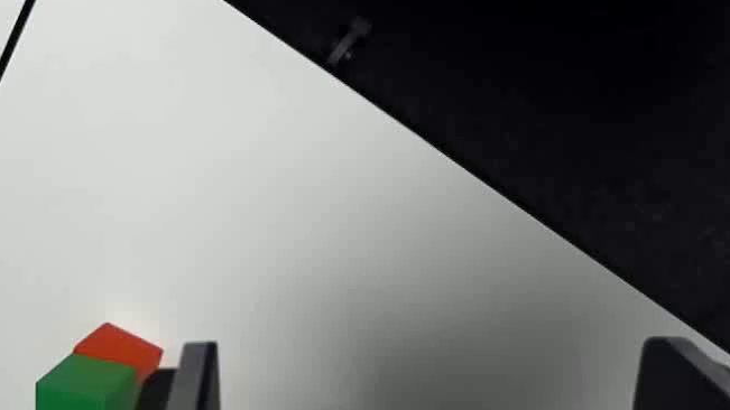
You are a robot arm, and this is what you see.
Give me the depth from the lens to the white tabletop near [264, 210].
20.4in

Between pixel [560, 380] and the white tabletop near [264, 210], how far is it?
8.9in

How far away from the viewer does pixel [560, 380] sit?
20.3in

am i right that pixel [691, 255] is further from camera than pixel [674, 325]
yes

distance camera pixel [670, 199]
51.1in

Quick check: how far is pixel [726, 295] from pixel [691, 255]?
3.4in

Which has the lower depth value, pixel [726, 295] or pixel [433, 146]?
pixel [433, 146]

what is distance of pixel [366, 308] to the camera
20.6in

